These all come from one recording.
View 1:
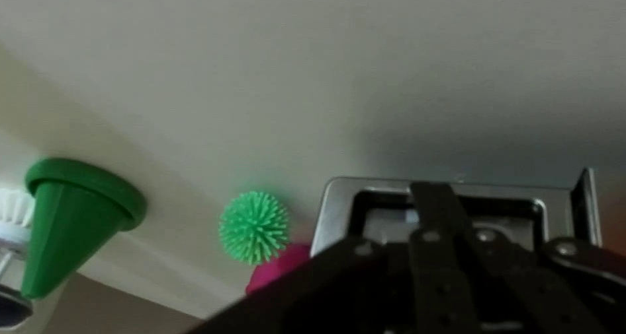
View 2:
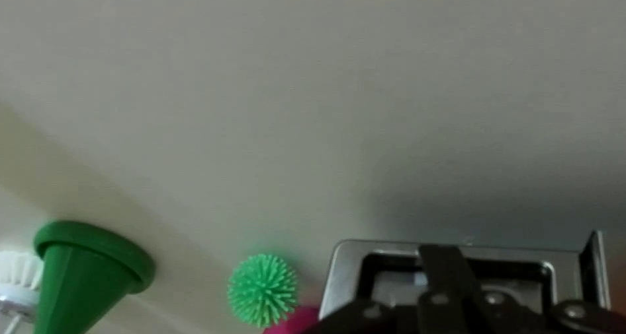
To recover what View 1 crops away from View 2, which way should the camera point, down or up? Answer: up
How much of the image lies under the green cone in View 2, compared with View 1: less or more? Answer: less
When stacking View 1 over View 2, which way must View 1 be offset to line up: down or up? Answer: down
